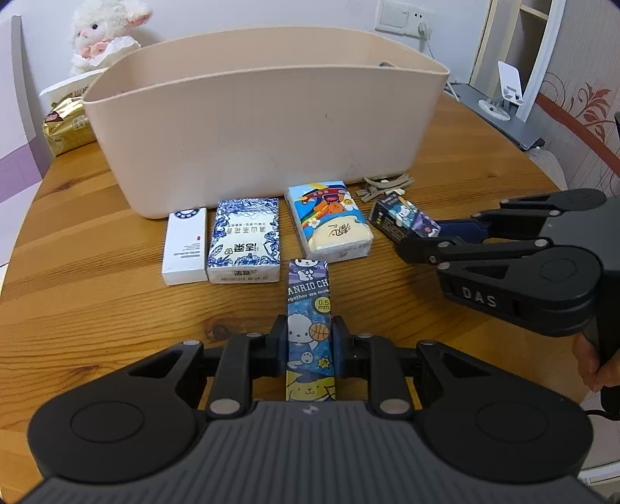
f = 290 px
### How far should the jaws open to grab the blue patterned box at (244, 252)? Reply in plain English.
It measures about 0.046m.

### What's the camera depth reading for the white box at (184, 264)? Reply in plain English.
0.181m from the camera.

